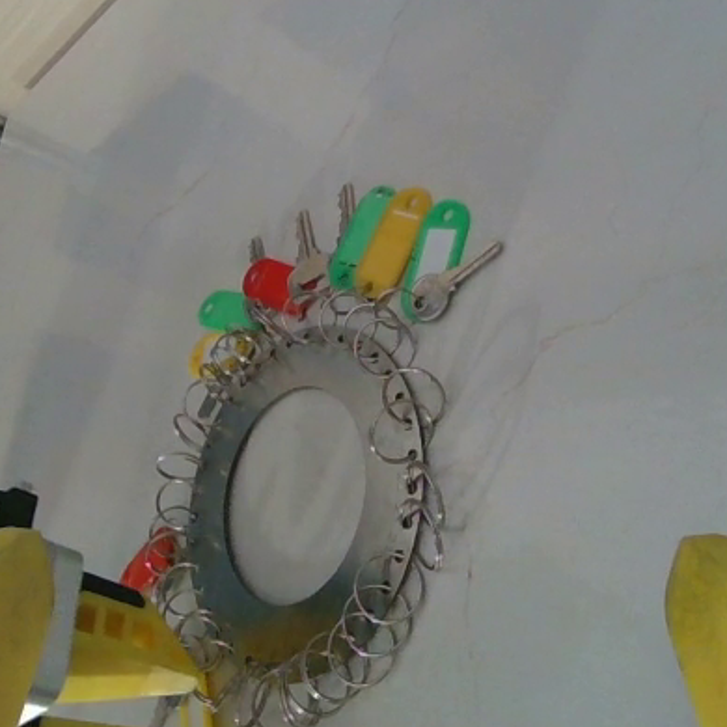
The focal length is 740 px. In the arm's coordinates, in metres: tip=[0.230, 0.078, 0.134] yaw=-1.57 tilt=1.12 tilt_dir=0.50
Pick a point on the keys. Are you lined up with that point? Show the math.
Keys: pixel (431, 297)
Spot straight below the gripper: (723, 606)
Gap right in the image ≈ -0.084 m
Gap up in the image ≈ 0.110 m
Image right, in the arm's axes = (cos(yaw), sin(yaw)) = (cos(-1.57), sin(-1.57)) = (0.001, -1.000)
Image up, in the arm's axes = (-sin(yaw), cos(yaw)) = (1.000, 0.001)
Move = gap right × image right + gap up × image up = -0.084 × (0.001, -1.000) + 0.110 × (1.000, 0.001) = (0.110, 0.084) m
Target = tip + move = (0.230, 0.078) + (0.110, 0.084) = (0.340, 0.162) m
Distance to move = √(0.110² + 0.084²) = 0.138 m
Lined up (within 0.02 m)? 0.138 ≥ 0.02, so no
